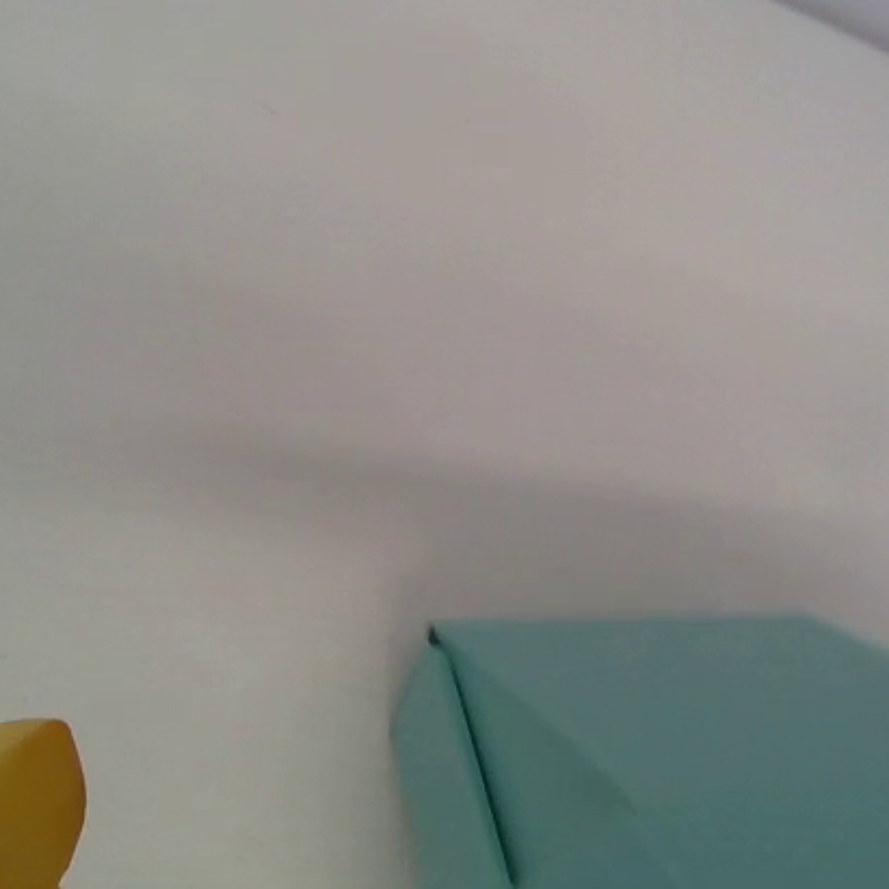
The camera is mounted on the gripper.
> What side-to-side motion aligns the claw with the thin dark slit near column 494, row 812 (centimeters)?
left 0.4
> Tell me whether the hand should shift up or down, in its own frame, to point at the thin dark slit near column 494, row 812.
down
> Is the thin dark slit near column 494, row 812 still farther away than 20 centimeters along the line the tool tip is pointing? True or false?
false
